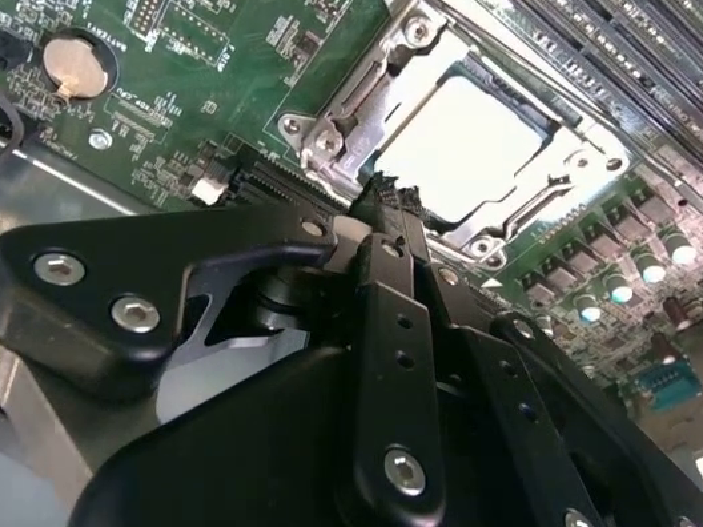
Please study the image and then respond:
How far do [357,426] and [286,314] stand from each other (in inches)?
1.78

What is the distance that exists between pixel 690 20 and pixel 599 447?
12.2 centimetres

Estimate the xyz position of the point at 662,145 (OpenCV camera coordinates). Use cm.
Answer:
(10.1, -3.8, 17.0)

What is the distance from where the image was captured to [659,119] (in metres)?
0.163

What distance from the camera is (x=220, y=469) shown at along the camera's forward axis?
0.201 feet

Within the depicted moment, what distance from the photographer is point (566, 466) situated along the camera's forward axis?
0.250ft

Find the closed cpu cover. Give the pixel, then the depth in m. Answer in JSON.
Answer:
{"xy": [386, 57], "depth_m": 0.153}

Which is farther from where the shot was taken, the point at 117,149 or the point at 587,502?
the point at 117,149

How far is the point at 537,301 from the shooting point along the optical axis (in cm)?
22.1

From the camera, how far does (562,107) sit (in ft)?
0.533

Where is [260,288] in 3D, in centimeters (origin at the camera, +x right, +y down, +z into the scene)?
(-1.8, 0.5, 10.6)

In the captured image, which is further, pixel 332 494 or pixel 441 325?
pixel 441 325

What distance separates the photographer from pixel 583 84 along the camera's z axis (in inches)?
6.22

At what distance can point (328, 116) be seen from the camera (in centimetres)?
16.8

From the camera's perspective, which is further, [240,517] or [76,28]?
[76,28]

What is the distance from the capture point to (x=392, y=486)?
6.1cm

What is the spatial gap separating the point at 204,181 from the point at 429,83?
78 millimetres

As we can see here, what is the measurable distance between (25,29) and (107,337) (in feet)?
0.476
